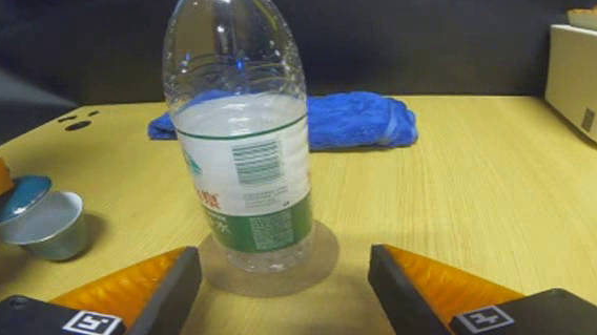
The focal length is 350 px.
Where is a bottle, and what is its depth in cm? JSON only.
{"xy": [233, 81], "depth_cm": 14.9}
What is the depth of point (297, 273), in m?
0.215
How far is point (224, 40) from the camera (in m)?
0.144
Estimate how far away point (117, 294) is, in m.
0.102
